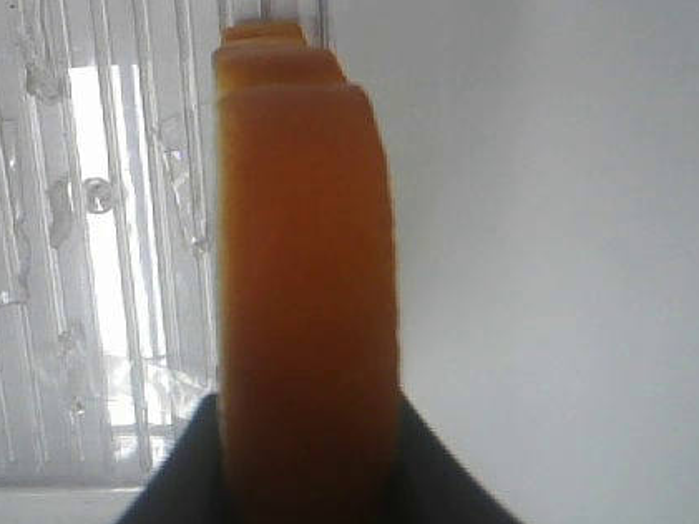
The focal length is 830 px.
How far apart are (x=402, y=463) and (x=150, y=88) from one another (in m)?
0.154

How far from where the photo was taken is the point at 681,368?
0.803 ft

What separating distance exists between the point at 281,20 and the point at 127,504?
155mm

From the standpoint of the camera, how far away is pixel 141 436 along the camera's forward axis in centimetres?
25.1

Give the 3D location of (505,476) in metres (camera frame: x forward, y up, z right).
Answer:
(0.256, -0.064, 0.046)

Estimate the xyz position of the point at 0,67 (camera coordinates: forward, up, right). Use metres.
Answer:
(0.216, 0.053, -0.094)

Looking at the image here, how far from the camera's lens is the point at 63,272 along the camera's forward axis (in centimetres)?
23.5

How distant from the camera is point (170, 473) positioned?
3.64 inches

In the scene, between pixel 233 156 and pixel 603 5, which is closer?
pixel 233 156

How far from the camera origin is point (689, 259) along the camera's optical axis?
0.235 m

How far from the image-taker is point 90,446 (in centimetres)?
25.2

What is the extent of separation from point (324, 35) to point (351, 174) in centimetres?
14.0

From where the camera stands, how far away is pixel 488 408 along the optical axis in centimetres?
24.9

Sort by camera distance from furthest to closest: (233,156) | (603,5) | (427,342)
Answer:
(427,342), (603,5), (233,156)

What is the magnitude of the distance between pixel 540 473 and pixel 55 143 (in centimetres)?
17.0

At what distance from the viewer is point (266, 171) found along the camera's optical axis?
0.273 ft

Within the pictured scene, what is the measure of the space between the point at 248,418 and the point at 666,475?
205mm

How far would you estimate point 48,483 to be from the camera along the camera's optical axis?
0.840 feet

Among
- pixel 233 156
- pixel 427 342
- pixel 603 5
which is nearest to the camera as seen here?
pixel 233 156

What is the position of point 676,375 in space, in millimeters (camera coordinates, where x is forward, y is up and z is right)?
(245, -32, 92)

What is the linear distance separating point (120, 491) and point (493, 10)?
17.9 cm

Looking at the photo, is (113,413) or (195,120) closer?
(195,120)
